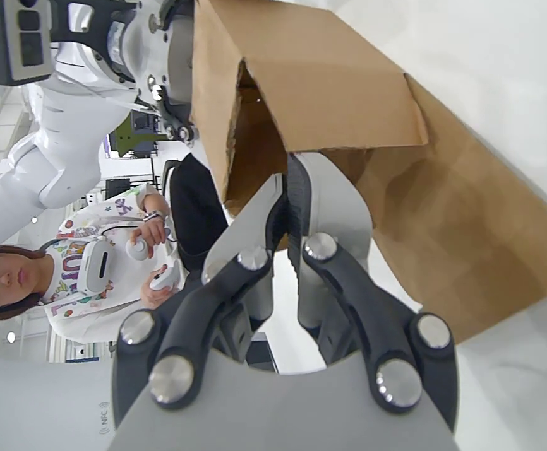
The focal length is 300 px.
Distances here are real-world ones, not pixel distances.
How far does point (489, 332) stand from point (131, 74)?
27.6cm

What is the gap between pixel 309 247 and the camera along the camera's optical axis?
0.284 feet

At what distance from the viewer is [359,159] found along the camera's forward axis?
0.534 ft

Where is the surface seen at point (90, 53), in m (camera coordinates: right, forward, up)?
(-0.145, 0.220, 0.132)

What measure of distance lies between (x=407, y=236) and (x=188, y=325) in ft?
0.371

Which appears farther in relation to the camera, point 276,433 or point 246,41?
point 246,41

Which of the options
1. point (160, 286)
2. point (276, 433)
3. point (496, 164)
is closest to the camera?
point (276, 433)

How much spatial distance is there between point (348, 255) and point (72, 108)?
14.51 inches

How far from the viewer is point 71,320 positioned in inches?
34.05

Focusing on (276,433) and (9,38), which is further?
(9,38)

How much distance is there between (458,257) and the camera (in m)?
0.122

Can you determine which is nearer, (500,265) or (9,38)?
(500,265)

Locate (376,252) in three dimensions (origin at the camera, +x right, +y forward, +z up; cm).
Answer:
(6.0, 17.9, -1.6)

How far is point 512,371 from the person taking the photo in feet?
0.377

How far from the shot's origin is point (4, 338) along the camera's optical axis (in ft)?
15.207

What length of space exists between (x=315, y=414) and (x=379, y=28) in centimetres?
16.3

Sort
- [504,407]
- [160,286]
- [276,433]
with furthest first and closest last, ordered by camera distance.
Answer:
[160,286], [504,407], [276,433]

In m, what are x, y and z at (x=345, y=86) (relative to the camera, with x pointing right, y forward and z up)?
(0.029, 0.113, 0.056)

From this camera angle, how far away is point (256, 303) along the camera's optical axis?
0.088 metres

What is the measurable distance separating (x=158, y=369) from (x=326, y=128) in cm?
8.6

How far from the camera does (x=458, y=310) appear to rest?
128 millimetres

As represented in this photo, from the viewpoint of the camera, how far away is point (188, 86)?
0.192 m

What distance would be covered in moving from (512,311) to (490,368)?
0.033 metres
